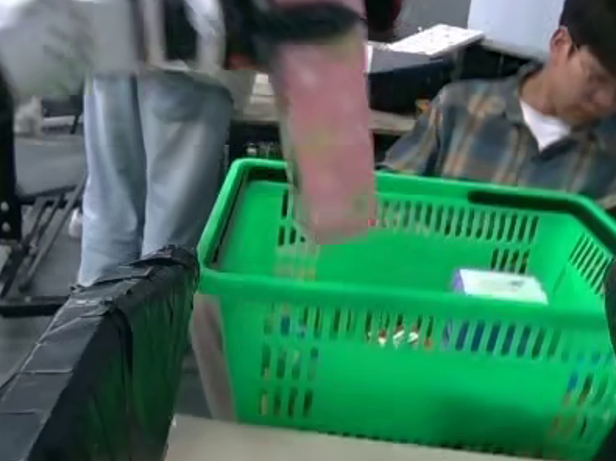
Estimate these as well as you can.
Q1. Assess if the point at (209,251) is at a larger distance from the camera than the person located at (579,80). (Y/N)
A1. N

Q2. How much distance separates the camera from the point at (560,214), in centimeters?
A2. I'd say 70.9 centimeters.

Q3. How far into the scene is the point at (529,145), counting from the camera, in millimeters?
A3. 1027 millimeters.

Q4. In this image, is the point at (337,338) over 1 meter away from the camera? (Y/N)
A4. N

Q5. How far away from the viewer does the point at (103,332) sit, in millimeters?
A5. 71 millimeters from the camera.

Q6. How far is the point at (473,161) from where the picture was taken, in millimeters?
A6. Somewhere near 1067 millimeters.

